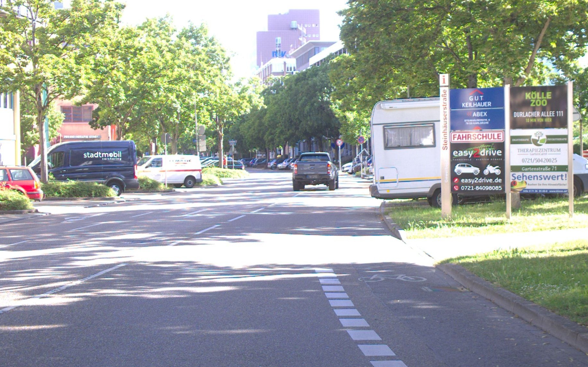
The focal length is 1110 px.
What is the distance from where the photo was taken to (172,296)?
40.7ft

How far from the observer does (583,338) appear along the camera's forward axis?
9065mm

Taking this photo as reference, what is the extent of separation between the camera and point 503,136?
23.5 m

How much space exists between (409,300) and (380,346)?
3.07 m

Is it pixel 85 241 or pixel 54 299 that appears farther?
pixel 85 241

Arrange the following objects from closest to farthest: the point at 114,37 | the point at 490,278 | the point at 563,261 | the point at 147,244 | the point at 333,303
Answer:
the point at 333,303 → the point at 490,278 → the point at 563,261 → the point at 147,244 → the point at 114,37

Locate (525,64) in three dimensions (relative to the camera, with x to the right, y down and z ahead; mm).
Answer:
(5233, -2684, 25006)

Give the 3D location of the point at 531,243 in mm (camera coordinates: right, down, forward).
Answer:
(4028, 1005, 18773)

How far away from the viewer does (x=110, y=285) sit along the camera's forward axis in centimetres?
1342

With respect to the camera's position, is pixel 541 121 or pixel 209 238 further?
pixel 541 121

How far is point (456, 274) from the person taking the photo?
582 inches

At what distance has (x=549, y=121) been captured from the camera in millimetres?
23086

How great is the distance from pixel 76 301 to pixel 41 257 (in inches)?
248

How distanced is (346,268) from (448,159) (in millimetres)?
13391

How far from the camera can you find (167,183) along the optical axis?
187 feet

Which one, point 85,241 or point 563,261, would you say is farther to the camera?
point 85,241

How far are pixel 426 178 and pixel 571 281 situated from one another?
16.4m

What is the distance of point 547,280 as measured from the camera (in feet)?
40.8

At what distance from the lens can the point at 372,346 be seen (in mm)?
9185

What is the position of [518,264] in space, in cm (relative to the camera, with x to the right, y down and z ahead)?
(291, 104, 1432)

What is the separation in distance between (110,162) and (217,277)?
3383 cm

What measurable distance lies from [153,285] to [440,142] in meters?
16.2

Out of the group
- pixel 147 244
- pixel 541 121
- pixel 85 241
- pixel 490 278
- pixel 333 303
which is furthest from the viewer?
pixel 541 121
